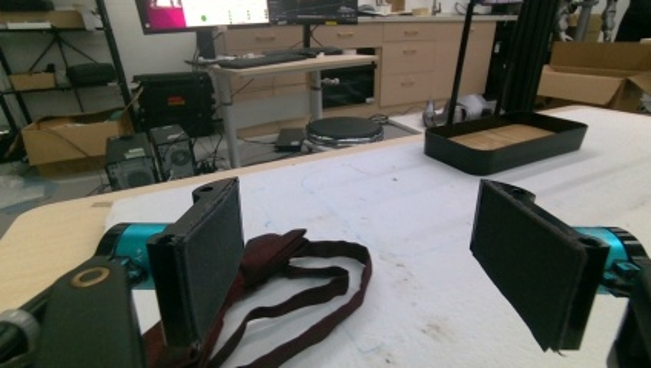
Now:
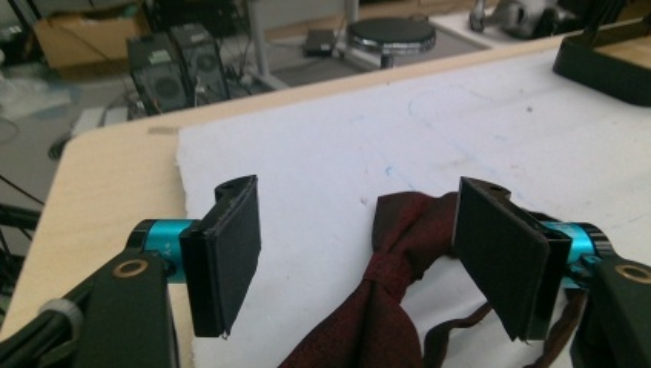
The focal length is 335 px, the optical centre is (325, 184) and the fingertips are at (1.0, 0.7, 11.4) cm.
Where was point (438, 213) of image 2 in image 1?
[276, 244]
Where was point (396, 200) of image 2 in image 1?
[257, 239]
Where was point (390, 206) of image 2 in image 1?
[251, 243]
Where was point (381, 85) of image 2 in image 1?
[288, 166]
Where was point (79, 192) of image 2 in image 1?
[17, 251]
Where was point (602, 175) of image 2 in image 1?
[426, 221]
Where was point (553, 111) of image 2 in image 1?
[411, 180]
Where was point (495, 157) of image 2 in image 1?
[352, 212]
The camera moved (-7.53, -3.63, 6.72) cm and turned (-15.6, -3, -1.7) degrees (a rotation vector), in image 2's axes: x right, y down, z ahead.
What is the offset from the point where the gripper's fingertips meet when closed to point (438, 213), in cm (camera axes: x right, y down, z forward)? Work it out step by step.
In image 1: (276, 244)
Lens distortion: small
With the camera's turn undone = (276, 244) rotated by (15.6, 3, 1.7) degrees = (294, 151)
Disparity in x = 294 − 438 = -144 px
Pixels from centre = 294 − 325 = -31 px
Depth = (focal length × move right − pixels from centre × move ahead) ÷ disparity = (335 × (-7.53) − (-31) × 6.72) ÷ (-144) = (-2522.55 − (-208.32)) ÷ (-144) = -2314.23 ÷ (-144) = 16.1 cm
Right of the camera = (x − centre x) × depth ÷ focal length = (438 − 325) × 16.1 ÷ 335 = 5.4 cm
Down from the camera = (y − centre y) × depth ÷ focal length = (213 − 184) × 16.1 ÷ 335 = 1.4 cm
From the fingertips = (right, down, depth) − fingertips = (5.4, 1.4, 16.1) − (1.0, 0.7, 11.4) = (4.4, 0.7, 4.7) cm
Between the fingers? no
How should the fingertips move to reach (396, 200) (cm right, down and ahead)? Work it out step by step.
In image 1: (257, 239)
Lens distortion: small
With the camera's turn undone = (257, 239) rotated by (15.6, 3, 1.7) degrees = (275, 145)
Disparity in x = 275 − 396 = -121 px
Pixels from centre = 275 − 325 = -50 px
Depth = (focal length × move right − pixels from centre × move ahead) ÷ disparity = (335 × (-7.53) − (-50) × 6.72) ÷ (-121) = (-2522.55 − (-336)) ÷ (-121) = -2186.55 ÷ (-121) = 18.1 cm
Right of the camera = (x − centre x) × depth ÷ focal length = (396 − 325) × 18.1 ÷ 335 = 3.8 cm
Down from the camera = (y − centre y) × depth ÷ focal length = (200 − 184) × 18.1 ÷ 335 = 0.9 cm
From the fingertips = (right, down, depth) − fingertips = (3.8, 0.9, 18.1) − (1.0, 0.7, 11.4) = (2.8, 0.2, 6.7) cm
Between the fingers? no
